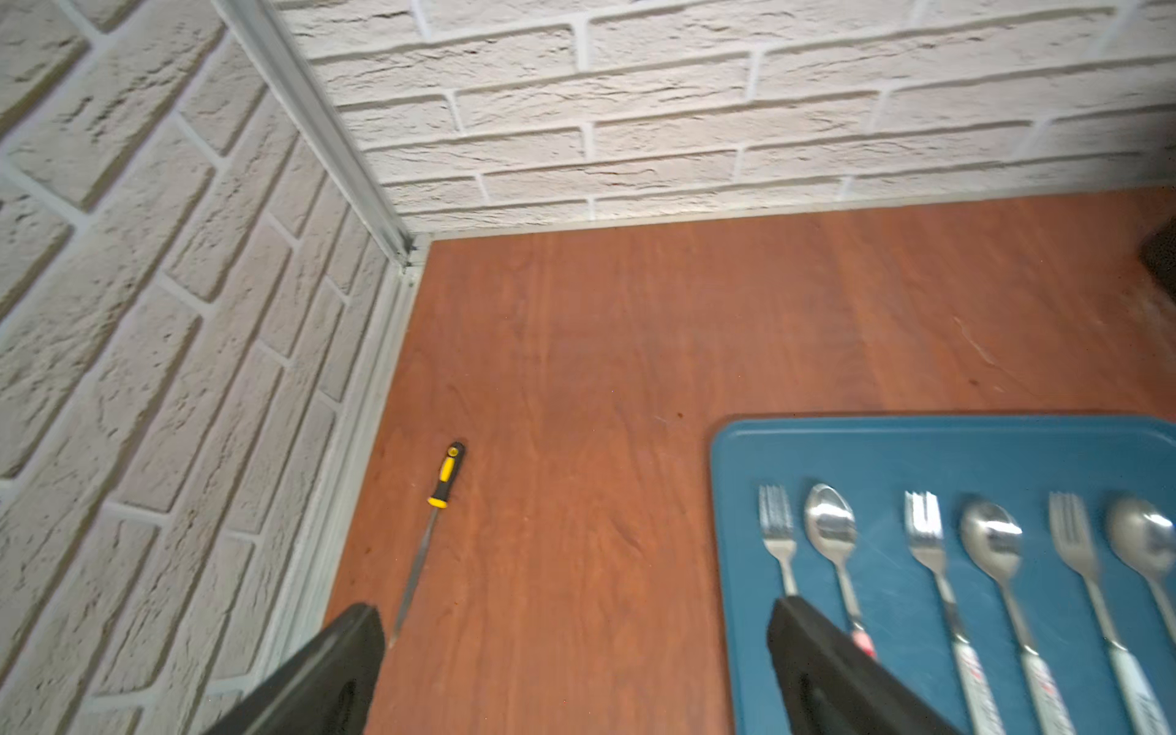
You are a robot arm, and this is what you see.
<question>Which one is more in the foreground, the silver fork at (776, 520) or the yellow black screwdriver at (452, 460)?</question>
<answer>The silver fork, it seems.</answer>
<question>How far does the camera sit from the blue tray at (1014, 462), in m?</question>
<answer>Estimated at 0.356 metres.</answer>
